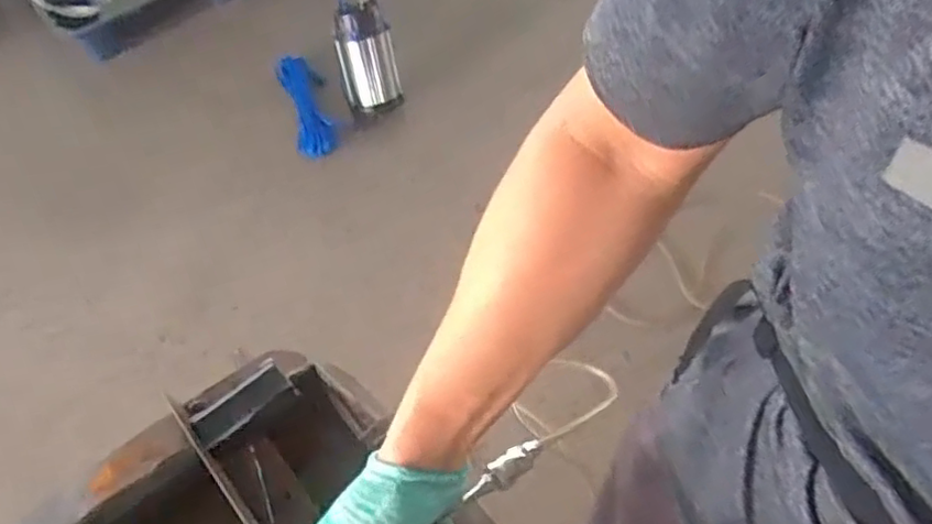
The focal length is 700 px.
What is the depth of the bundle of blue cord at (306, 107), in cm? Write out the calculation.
Endpoints: (292, 56), (322, 158)
Real size ≈ 28.7 cm
Apparent size = √((322 - 292)² + (158 - 56)²) = 106 px
Depth = focal length · real size / apparent size = 700 · 28.7 / 106 = 189.5 cm
